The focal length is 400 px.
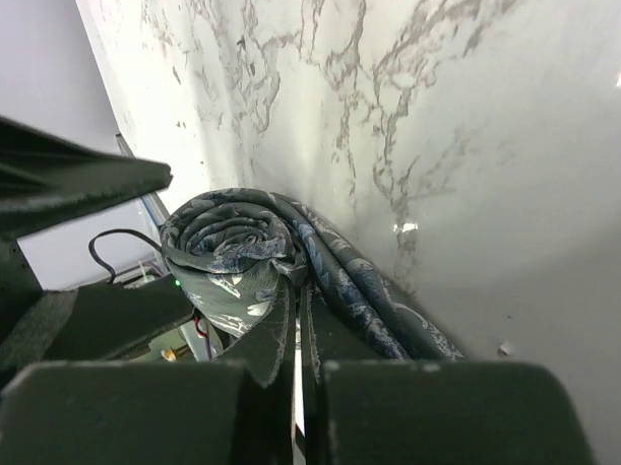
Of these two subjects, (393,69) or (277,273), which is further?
(277,273)

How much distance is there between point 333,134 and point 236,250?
53 millimetres

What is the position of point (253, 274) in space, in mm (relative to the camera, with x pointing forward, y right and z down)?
(137, -20, 15)

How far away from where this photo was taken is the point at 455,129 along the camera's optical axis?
0.076 meters

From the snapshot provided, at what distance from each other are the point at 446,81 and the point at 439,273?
0.044 meters

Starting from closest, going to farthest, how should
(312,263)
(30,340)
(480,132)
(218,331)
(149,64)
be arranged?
(480,132) < (312,263) < (30,340) < (149,64) < (218,331)

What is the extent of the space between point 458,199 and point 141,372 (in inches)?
2.71

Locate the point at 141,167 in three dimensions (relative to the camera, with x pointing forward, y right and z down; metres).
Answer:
(0.146, -0.063, -0.024)

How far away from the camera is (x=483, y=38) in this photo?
0.212 ft

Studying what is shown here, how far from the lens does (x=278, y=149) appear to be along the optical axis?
5.70 inches

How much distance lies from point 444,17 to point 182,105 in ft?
0.641

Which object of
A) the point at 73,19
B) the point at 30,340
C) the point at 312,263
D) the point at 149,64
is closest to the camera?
the point at 312,263

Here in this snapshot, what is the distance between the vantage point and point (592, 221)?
0.061 metres

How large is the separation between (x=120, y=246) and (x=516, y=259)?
79.0cm

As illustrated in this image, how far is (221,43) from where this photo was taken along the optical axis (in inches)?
6.02

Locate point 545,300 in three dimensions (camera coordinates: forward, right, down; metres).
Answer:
(0.073, 0.043, 0.012)

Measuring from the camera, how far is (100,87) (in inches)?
22.11

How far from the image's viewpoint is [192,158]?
260mm

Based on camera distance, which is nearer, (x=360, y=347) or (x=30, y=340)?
(x=360, y=347)

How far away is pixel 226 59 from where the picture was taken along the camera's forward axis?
0.155 metres

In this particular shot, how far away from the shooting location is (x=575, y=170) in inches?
2.36

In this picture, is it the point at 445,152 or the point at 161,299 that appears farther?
the point at 161,299
